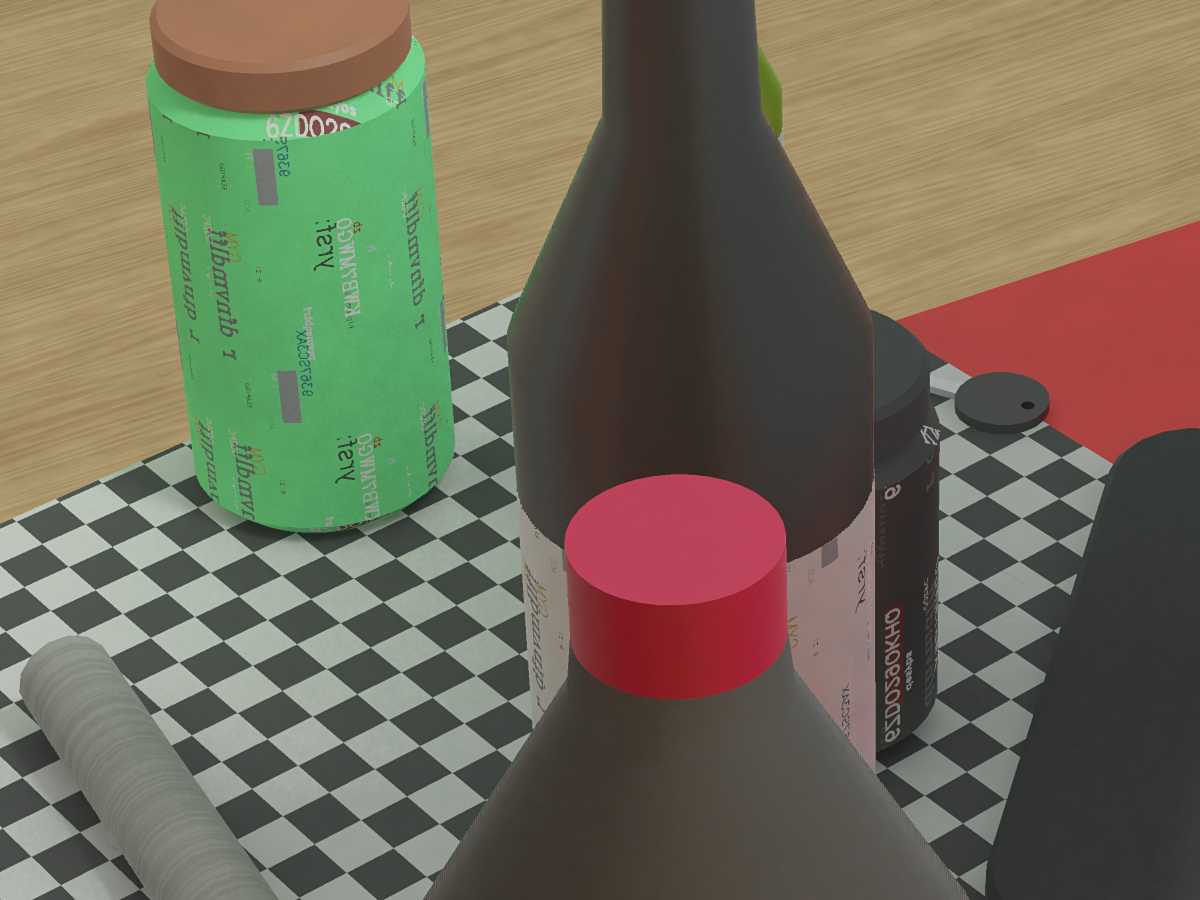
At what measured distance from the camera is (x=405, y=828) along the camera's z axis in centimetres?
94.4

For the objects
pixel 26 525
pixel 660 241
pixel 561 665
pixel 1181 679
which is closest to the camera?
pixel 660 241

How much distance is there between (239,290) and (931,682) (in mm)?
210

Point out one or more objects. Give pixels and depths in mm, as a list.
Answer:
- key (996, 401): 1082 mm

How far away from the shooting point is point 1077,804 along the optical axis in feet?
3.035

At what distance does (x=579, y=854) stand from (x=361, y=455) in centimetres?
51.6

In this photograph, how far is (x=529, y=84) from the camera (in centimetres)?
299.5

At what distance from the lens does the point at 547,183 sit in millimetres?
2868

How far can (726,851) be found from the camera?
516 mm

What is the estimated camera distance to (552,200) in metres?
2.847

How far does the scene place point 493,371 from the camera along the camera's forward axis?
1.112m

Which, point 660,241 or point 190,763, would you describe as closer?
point 660,241

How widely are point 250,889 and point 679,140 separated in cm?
24.3

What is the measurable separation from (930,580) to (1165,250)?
0.815ft

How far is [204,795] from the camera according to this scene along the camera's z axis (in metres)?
0.927

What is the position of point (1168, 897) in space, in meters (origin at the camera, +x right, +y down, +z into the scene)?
(0.134, 0.106, 0.896)

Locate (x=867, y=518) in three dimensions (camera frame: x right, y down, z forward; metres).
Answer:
(0.056, 0.014, 0.796)

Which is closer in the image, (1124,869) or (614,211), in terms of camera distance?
(614,211)
